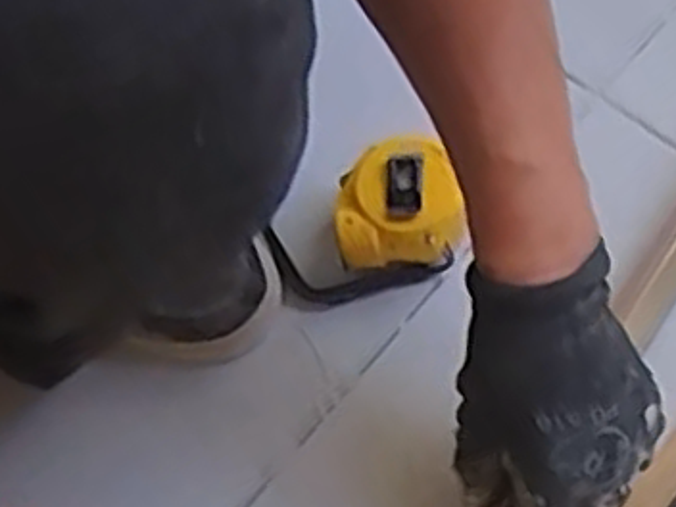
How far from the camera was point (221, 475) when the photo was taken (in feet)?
1.872

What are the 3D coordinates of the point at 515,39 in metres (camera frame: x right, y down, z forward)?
(0.067, -0.081, 0.426)

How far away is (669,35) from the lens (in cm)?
62.3

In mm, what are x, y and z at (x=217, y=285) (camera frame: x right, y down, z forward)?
(-57, 17, 581)

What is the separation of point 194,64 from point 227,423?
1.132 feet

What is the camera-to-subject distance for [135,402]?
586mm

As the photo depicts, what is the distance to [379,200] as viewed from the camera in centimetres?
57.1

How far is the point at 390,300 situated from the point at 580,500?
175mm

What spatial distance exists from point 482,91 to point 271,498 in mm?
242

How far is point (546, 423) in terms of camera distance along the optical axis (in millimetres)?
440

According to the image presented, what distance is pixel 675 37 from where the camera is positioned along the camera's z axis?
0.622m

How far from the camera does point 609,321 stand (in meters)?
0.469

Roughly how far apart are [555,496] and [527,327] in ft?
0.235

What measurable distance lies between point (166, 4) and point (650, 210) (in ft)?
1.305

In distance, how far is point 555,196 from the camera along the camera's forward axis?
44.0 centimetres

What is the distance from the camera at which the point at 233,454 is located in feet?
1.883

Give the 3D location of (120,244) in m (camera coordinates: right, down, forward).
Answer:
(-0.047, -0.001, 0.270)

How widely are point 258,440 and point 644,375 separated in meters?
0.204
